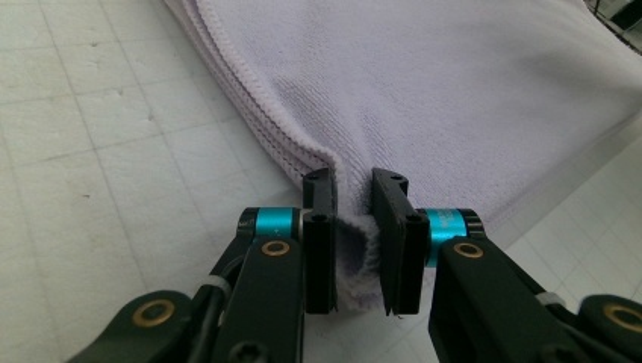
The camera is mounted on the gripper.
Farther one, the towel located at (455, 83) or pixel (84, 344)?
towel located at (455, 83)
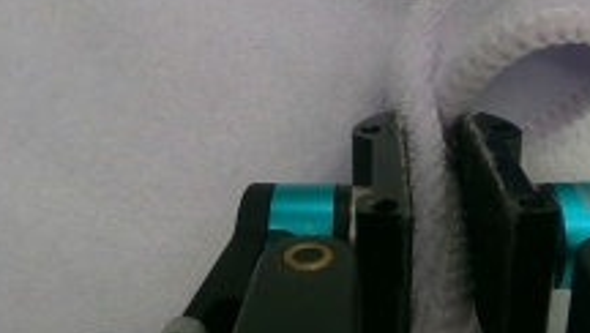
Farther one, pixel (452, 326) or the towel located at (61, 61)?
towel located at (61, 61)
